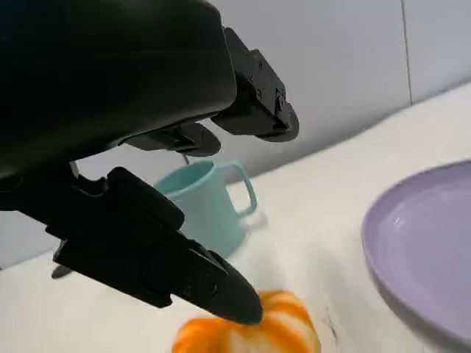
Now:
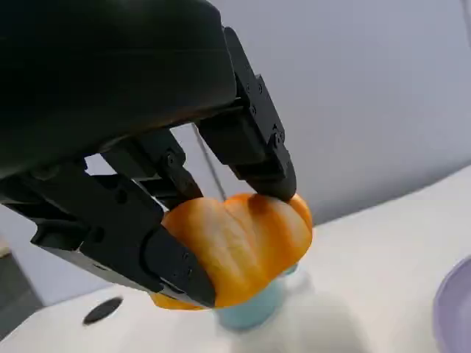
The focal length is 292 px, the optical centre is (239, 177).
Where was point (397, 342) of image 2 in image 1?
[337, 257]
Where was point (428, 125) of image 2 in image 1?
[365, 77]
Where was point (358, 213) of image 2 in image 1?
[304, 158]
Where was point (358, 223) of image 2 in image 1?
[305, 167]
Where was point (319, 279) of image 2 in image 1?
[274, 216]
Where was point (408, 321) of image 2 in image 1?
[345, 241]
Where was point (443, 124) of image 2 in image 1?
[377, 76]
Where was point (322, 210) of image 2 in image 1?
[273, 157]
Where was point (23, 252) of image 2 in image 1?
out of view
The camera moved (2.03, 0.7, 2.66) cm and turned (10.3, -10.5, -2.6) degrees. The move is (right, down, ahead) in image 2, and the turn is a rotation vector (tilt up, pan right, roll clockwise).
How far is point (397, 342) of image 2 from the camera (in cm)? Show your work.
Same point in image 1: (337, 257)
Lens distortion: small
With the camera's turn undone = (337, 257) rotated by (-10.3, 10.5, 2.6) degrees = (406, 334)
Disparity in x = 406 - 397 = 9 px, too small to triangulate
Estimated depth ~ 21.3 cm
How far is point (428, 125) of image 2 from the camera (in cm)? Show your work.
Same point in image 1: (365, 77)
Lens distortion: small
With the camera's turn undone = (365, 77) rotated by (-10.3, 10.5, 2.6) degrees = (431, 133)
Disparity in y = 133 - 125 = 8 px, too small to triangulate
Estimated depth ~ 43.9 cm
